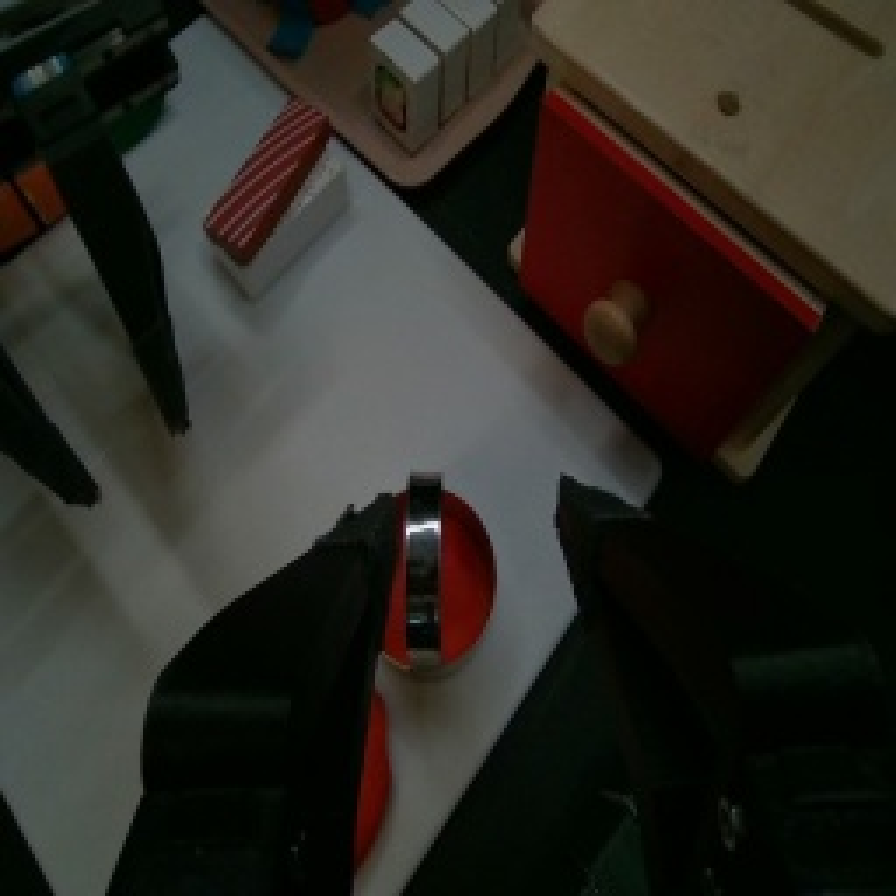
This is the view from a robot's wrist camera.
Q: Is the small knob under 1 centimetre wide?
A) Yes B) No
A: B) No
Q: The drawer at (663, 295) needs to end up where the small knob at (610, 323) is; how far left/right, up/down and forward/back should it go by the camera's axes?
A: left by 1.9 centimetres, down by 0.8 centimetres and forward by 0.5 centimetres
